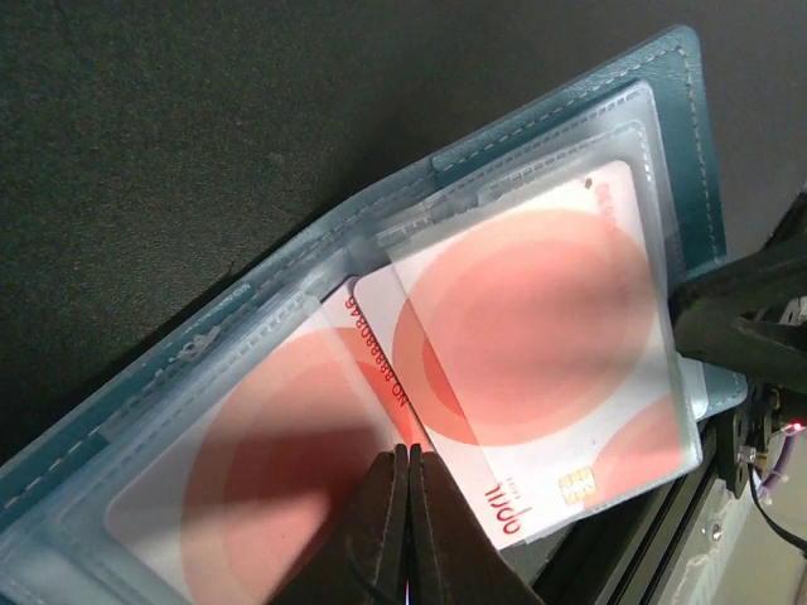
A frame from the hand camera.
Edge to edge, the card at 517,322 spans 0.057 metres.
